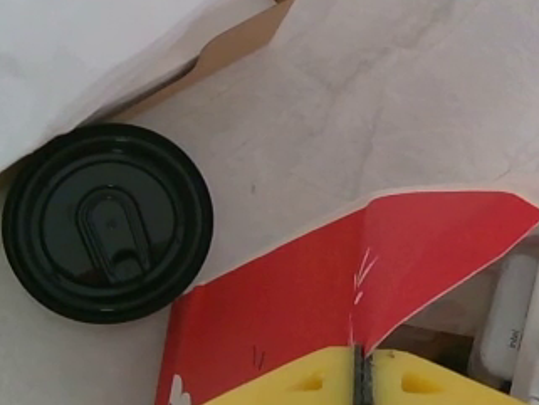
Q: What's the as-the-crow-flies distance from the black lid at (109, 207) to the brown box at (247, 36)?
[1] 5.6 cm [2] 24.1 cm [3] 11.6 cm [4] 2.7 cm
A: [3] 11.6 cm
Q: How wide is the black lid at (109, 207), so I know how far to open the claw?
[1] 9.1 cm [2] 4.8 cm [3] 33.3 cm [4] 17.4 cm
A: [1] 9.1 cm
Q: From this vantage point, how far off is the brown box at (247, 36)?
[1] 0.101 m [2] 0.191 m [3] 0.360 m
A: [3] 0.360 m
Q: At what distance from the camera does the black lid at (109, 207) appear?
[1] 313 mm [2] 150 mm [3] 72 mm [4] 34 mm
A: [1] 313 mm
